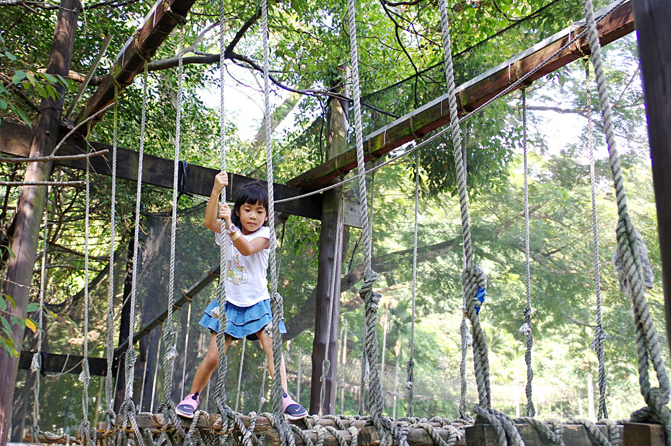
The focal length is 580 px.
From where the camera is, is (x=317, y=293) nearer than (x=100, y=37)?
Yes

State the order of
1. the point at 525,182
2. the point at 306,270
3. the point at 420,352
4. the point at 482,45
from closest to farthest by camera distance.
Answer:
1. the point at 525,182
2. the point at 482,45
3. the point at 306,270
4. the point at 420,352

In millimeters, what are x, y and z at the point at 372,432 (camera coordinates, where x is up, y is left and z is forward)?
(-393, -70, 1073)

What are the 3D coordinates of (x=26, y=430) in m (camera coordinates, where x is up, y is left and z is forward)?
(-1.91, 2.85, 5.10)

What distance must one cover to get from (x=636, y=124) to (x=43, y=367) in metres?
6.71

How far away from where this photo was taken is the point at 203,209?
4369mm

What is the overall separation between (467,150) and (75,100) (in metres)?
2.47

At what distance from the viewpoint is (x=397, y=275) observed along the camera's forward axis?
895 centimetres

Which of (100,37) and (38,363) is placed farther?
(100,37)

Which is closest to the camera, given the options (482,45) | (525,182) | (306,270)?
(525,182)

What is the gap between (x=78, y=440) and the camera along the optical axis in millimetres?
3007

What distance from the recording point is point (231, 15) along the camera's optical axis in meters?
3.51

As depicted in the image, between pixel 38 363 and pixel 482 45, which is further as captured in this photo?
pixel 482 45

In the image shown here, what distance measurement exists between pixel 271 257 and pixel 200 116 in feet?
14.1

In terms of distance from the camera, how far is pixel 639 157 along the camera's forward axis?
736cm

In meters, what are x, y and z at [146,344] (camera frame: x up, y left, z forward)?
(-0.97, 1.50, 4.48)

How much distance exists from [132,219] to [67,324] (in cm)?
159

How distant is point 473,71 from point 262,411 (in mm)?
3277

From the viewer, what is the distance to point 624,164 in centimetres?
746

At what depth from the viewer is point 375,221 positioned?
8.29 m

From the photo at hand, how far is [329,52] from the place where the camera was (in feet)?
12.9

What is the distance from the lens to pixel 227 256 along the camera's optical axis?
1747 millimetres

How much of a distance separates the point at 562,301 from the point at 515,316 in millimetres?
722
